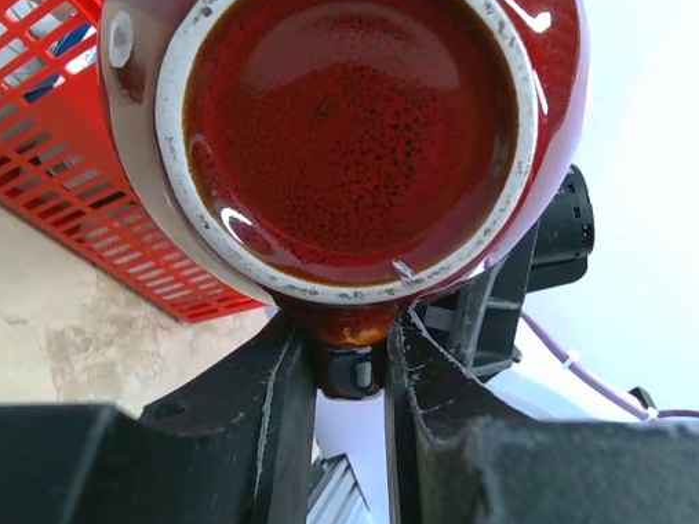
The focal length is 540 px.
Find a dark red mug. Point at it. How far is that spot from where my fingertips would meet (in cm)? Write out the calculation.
Where the fingertips would meet: pixel (351, 300), depth ≈ 14.8 cm
Dark red mug: pixel (342, 68), depth ≈ 8.2 cm
Forward = object depth − fingertip depth = 8.2 − 14.8 = -6.6 cm
Right of the fingertips ≈ 0.2 cm
Down from the fingertips ≈ -4.6 cm
Distance = √(forward² + right² + down²) = √((-6.6)² + 0.2² + (-4.6)²) = 8.0 cm
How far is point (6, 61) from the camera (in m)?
0.375
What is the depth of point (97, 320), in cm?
52.7
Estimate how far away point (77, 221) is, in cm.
49.2
